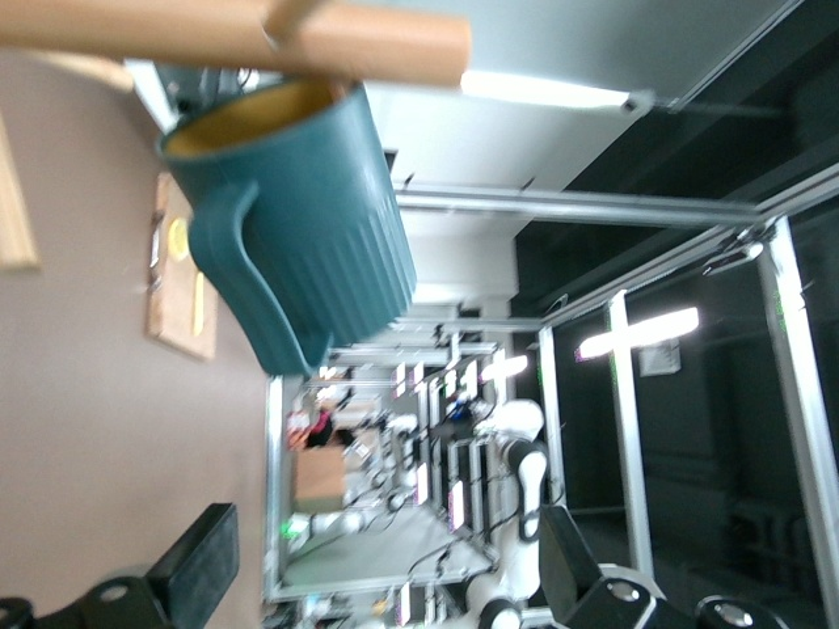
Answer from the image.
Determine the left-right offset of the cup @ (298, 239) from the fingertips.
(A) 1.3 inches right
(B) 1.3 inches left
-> B
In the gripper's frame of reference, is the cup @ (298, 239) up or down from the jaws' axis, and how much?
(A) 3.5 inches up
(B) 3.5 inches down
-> A
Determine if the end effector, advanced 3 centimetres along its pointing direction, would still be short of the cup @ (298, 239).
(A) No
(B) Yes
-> A
